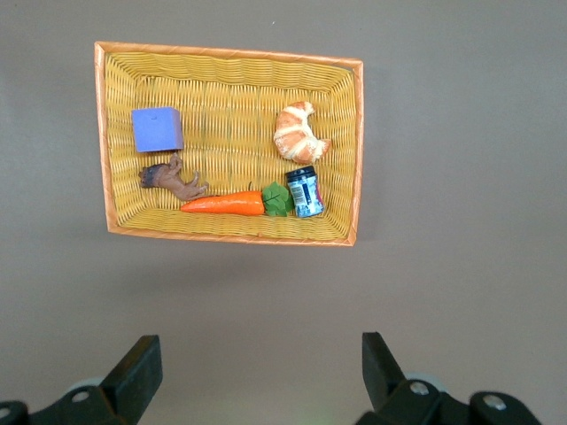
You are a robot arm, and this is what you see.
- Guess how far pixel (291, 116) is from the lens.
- Pixel (291, 116) sits about 21.1 inches away.
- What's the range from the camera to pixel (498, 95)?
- That's 22.7 inches.
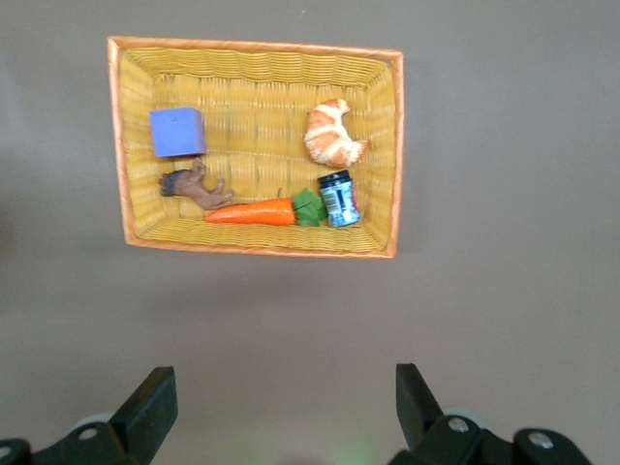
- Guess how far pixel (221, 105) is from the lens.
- Pixel (221, 105) sits about 22.1 inches away.
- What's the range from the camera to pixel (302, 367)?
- That's 24.9 inches.
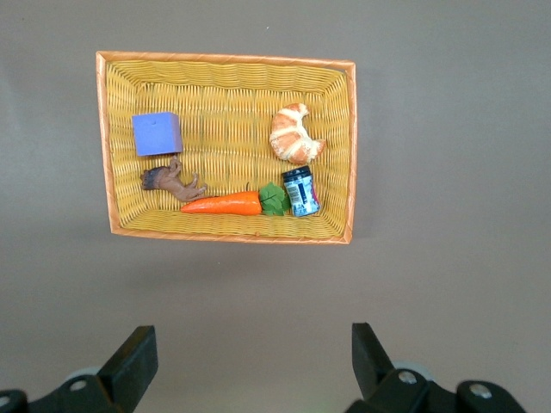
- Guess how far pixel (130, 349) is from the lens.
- Pixel (130, 349) sits about 4.9 inches away.
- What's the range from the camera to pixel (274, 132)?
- That's 21.2 inches.
